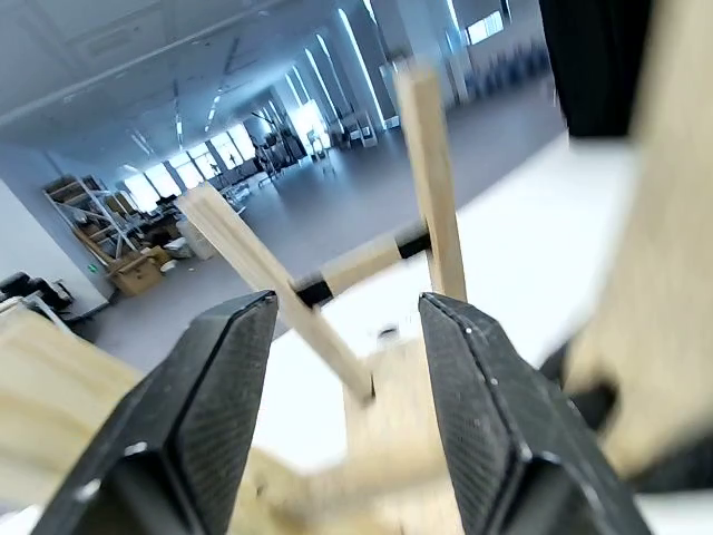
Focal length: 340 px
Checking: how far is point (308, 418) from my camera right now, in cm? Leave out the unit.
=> 34.4
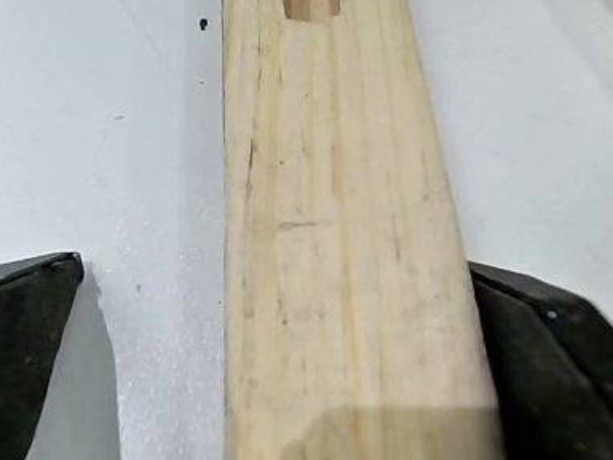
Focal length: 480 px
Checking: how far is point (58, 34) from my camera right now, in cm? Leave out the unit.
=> 12.4
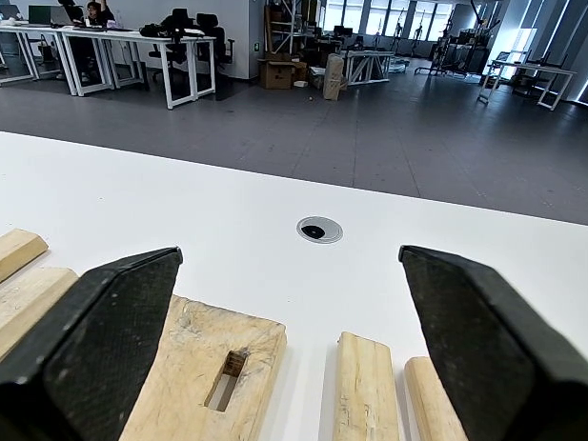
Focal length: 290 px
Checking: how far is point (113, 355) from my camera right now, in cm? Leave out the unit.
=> 6.3
